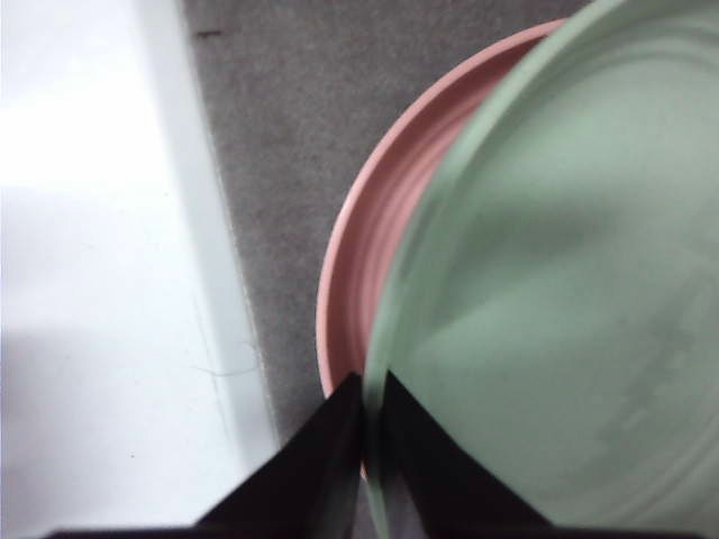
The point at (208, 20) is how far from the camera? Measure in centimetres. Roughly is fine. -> 18 centimetres.
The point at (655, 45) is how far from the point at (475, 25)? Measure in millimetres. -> 80 millimetres.
